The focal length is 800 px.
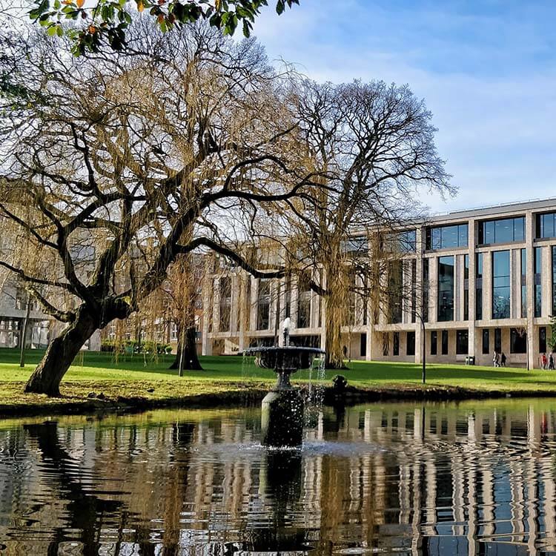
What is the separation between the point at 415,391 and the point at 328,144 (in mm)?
11465

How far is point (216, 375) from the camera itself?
36156mm

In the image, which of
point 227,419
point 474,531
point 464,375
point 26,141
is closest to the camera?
point 474,531

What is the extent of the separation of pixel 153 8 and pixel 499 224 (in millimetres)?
73549

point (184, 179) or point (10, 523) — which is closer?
point (10, 523)

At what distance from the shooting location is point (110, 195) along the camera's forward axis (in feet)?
61.4

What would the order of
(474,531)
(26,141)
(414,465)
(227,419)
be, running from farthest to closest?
(227,419)
(26,141)
(414,465)
(474,531)

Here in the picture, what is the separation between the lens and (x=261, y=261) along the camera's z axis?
21031 mm

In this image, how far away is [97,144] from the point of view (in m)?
18.0

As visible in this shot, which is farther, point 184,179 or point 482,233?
point 482,233

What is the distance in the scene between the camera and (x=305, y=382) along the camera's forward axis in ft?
107

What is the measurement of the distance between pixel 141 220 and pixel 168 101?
2.71 meters

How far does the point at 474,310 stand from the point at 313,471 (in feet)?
229

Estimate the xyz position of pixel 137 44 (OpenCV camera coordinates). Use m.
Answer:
(-3.15, -5.24, 18.03)

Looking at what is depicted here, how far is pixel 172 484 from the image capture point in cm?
952

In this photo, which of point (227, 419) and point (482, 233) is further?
point (482, 233)

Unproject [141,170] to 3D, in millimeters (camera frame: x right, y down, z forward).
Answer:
(-3087, -2431, 18250)

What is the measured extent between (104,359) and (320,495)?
132ft

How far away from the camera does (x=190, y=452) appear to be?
12.9 meters

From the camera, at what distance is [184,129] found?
1800 centimetres

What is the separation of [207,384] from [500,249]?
5197 centimetres

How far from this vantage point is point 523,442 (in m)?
15.6

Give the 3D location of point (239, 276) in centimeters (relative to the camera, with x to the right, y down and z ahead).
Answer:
(-109, -3, 2248)
